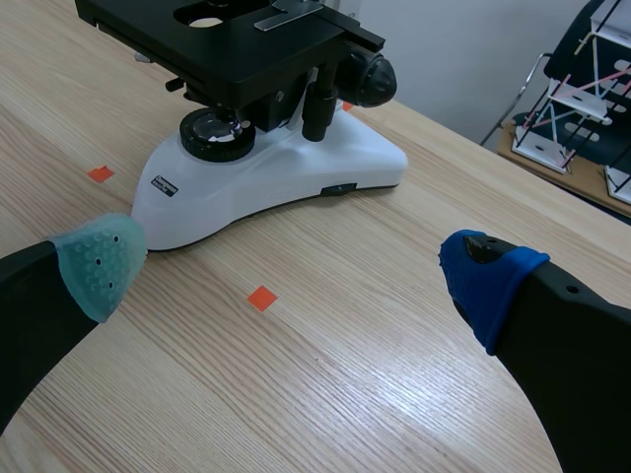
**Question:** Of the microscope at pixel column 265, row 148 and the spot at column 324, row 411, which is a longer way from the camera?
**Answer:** The microscope at pixel column 265, row 148

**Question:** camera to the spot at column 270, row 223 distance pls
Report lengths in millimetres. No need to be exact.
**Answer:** 399 mm

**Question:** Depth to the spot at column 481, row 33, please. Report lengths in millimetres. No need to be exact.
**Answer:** 1248 mm

